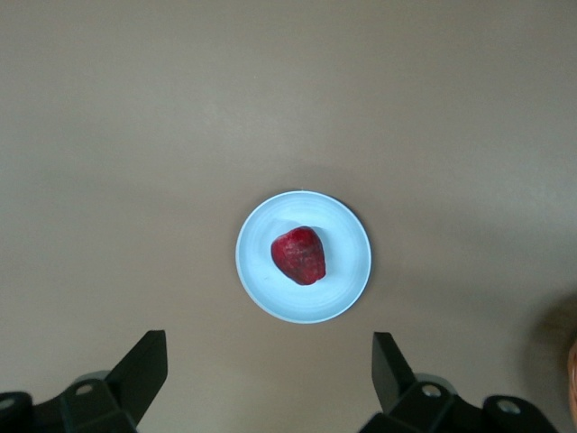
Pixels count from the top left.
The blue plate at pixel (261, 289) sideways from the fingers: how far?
left by 0.036m
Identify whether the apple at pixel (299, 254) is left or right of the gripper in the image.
right
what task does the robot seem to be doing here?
it seems to be either picking up a red fruit-like object from a plate or having just put it there.
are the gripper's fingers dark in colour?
yes, the gripper's fingers are black.
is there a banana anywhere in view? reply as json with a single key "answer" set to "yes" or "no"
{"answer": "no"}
